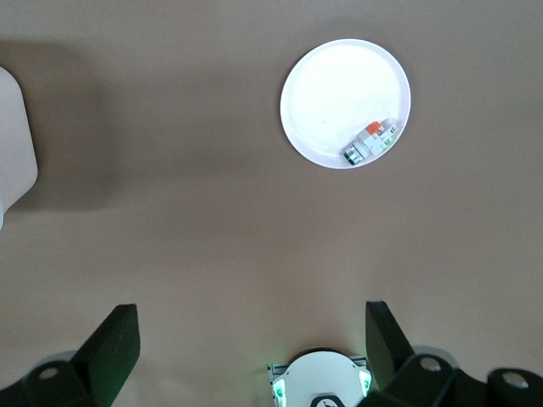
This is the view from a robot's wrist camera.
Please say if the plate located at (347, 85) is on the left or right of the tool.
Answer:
right
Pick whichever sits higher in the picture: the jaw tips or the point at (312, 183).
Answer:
the point at (312, 183)
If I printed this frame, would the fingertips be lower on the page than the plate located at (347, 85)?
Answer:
yes
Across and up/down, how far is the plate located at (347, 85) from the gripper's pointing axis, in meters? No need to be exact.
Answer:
right by 0.11, up by 0.13
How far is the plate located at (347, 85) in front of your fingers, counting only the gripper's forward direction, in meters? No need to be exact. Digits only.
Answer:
0.40
